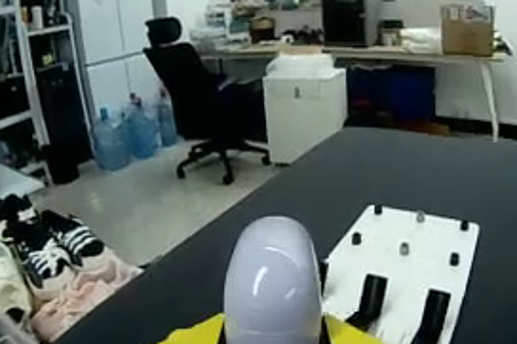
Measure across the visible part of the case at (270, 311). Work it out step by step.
Physical span ≈ 2.4 cm
Edges: (225, 314), (322, 308)
Span in the image = √((322 - 225)² + (314 - 308)²) = 97 px
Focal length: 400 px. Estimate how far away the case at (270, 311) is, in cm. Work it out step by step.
Distance = focal length · physical span / span in the image = 400 · 2.4 / 97 = 9.9 cm
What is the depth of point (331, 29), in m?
2.861
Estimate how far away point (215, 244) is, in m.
0.508
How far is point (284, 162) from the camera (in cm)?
271.2
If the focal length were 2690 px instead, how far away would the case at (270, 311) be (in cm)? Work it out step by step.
Distance = focal length · physical span / span in the image = 2690 · 2.4 / 97 = 66.6 cm
